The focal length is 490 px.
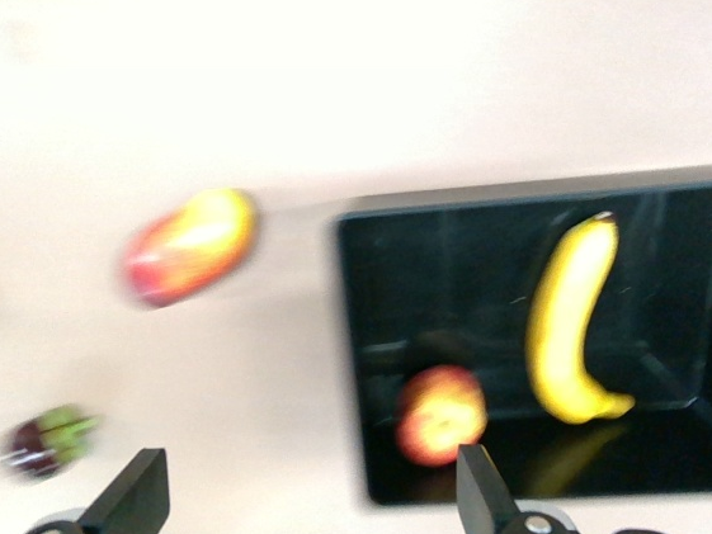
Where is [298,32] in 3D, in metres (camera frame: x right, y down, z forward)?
(-0.043, -0.176, 0.368)

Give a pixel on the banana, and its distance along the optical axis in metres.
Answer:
[578,324], 0.404 metres

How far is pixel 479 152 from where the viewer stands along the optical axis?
393mm

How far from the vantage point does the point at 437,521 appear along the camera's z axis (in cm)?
51.9

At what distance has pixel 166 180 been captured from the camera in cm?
40.9

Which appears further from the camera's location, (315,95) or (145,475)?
(315,95)

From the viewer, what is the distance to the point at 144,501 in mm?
131

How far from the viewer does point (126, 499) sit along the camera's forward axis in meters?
0.120

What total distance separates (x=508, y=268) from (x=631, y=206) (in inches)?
4.20

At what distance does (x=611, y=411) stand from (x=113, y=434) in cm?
48.3

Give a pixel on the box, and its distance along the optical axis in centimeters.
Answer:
(673, 280), 41.4 centimeters

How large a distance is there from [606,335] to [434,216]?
189 mm

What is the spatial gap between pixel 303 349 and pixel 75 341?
0.220 m

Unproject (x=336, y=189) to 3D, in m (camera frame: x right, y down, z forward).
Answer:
(-0.016, -0.064, 0.406)

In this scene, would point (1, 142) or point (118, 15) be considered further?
point (1, 142)

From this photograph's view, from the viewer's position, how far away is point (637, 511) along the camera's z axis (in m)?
0.502

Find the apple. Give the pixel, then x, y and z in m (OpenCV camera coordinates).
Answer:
[443,414], at (0.071, 0.120, 0.399)

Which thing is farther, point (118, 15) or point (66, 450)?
point (66, 450)

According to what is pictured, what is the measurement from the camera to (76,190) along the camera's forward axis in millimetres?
414

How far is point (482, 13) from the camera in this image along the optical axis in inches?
14.18
